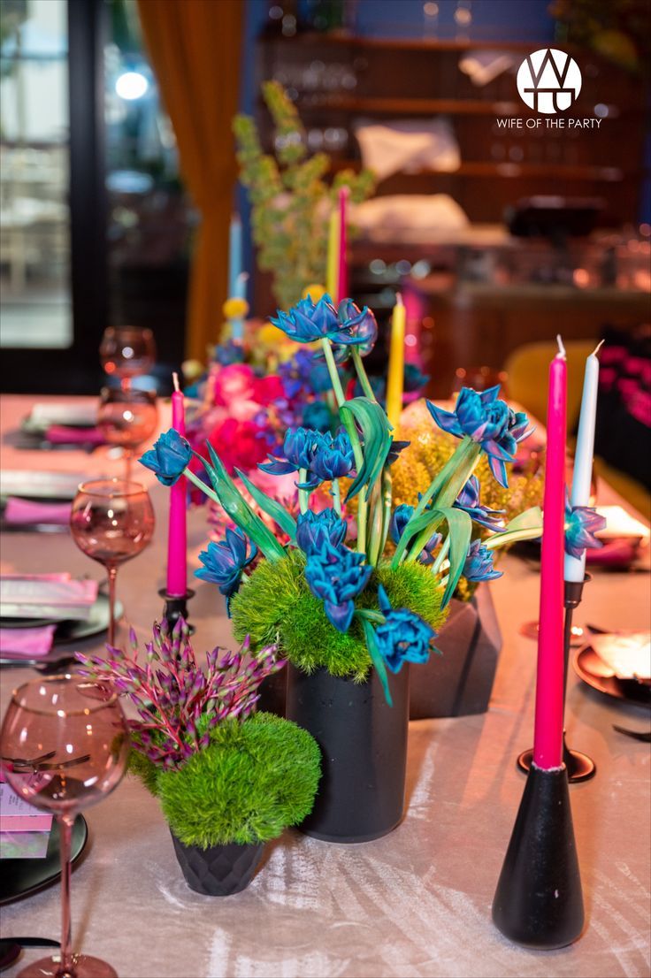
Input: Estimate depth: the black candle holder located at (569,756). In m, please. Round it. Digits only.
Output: 1.6
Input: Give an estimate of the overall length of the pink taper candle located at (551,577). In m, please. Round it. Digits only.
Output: 0.3
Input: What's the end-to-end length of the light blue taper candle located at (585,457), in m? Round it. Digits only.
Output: 0.2
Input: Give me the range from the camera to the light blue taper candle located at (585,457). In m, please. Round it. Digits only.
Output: 1.4
